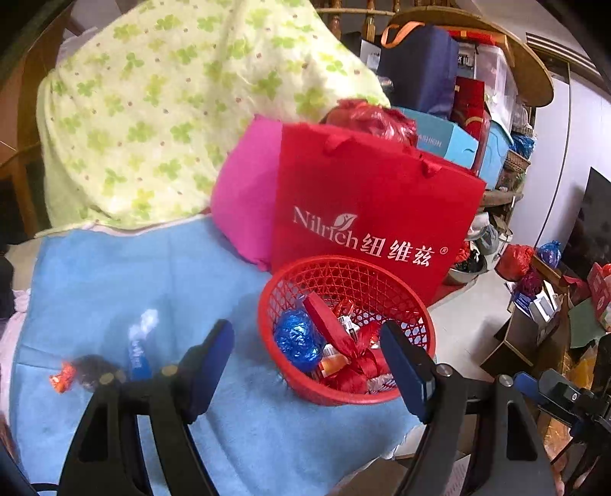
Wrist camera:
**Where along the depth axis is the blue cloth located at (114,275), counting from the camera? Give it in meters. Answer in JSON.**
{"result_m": 0.467}

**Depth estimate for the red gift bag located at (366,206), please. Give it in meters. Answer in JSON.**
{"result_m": 0.328}

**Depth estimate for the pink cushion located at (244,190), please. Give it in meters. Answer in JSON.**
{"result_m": 0.520}

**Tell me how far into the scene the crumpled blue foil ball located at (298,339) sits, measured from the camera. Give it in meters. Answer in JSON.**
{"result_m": 0.287}

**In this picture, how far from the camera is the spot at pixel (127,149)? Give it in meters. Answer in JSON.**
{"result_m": 0.672}

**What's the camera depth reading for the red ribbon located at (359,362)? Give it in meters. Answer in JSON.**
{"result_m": 0.267}

